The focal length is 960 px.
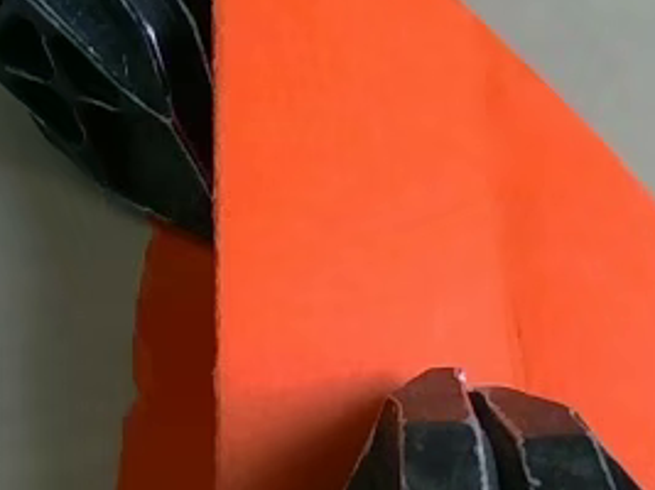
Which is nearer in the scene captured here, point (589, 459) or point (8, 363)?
point (589, 459)

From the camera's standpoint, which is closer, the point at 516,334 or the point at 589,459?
the point at 589,459

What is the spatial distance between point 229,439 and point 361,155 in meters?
0.04

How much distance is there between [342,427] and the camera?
99mm

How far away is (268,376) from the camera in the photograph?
0.325ft

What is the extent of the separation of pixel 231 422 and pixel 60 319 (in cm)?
4.1

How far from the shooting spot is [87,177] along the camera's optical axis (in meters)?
0.14

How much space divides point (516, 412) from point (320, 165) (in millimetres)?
46

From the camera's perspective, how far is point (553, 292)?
13.1cm

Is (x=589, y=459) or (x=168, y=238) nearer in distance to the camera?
(x=589, y=459)

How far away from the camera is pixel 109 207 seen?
0.460 ft

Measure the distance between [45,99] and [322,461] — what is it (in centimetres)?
7.0

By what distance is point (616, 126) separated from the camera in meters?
0.18

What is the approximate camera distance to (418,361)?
0.11m

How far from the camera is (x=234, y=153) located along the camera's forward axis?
114 mm

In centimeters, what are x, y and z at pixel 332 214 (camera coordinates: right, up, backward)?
(0.1, 0.3, -11.5)

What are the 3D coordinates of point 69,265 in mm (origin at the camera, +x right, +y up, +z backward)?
(-34, -3, -133)

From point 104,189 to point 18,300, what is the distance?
0.85 inches

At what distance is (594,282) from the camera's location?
0.14 meters

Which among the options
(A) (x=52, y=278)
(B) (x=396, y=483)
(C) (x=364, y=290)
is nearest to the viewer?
(B) (x=396, y=483)

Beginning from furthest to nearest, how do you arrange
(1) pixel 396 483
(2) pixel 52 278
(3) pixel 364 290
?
(2) pixel 52 278
(3) pixel 364 290
(1) pixel 396 483

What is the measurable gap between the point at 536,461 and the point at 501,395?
18 millimetres

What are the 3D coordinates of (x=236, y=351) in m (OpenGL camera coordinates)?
(-0.009, -0.011, -0.099)
